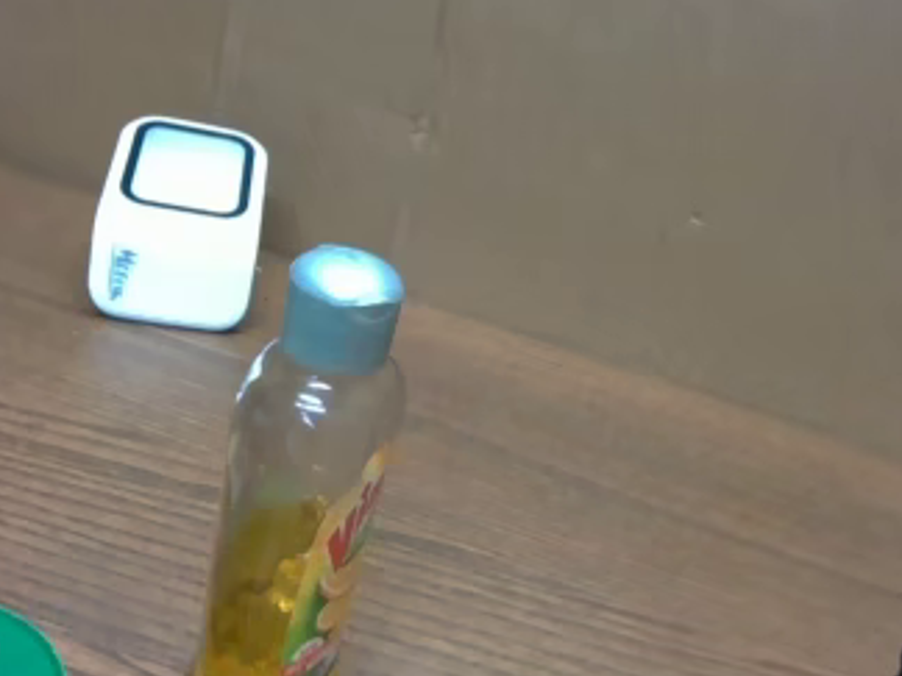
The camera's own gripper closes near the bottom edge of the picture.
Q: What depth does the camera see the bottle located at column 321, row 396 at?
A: About 0.239 m
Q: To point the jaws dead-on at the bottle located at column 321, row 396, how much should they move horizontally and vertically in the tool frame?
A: 0.039 m to the left, 0.042 m down
